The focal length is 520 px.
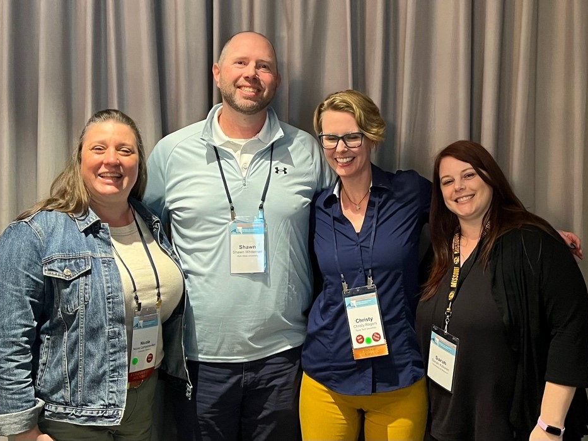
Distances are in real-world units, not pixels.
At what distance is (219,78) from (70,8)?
0.72 m

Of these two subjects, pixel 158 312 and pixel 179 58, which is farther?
pixel 179 58

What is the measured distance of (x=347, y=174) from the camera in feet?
6.38

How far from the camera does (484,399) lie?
5.57 feet

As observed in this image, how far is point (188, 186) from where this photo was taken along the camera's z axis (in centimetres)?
200

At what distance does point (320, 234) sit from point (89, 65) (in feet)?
3.86

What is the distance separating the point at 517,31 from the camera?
2.21 meters

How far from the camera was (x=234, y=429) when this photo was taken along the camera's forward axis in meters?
2.01

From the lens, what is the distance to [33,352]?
5.42 feet

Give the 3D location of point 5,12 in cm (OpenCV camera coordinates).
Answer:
(-116, -83, 209)

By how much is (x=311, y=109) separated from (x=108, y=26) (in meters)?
0.91

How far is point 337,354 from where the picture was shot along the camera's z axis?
1.90m

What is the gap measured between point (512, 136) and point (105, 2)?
1.80 meters

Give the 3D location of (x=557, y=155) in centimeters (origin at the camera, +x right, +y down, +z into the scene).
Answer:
(111, -27, 222)

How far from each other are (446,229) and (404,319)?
0.36 m

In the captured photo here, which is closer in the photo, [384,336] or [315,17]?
[384,336]

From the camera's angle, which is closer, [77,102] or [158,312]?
[158,312]

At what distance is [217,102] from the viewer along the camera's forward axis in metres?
2.26

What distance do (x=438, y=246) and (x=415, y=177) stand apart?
30cm

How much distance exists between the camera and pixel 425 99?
2.26m

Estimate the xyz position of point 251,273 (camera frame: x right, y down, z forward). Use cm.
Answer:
(-16, 20, 195)
